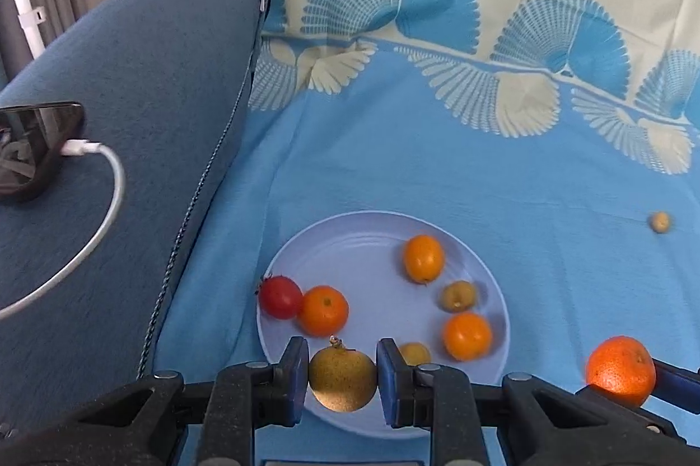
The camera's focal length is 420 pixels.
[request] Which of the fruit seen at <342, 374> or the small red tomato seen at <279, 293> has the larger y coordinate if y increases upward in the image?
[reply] the small red tomato
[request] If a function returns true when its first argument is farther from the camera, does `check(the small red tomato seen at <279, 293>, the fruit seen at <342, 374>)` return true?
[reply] yes
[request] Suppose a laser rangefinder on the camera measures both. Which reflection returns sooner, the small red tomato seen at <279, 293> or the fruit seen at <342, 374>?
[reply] the fruit
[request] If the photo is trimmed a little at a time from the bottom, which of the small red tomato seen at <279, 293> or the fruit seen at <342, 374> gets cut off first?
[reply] the fruit
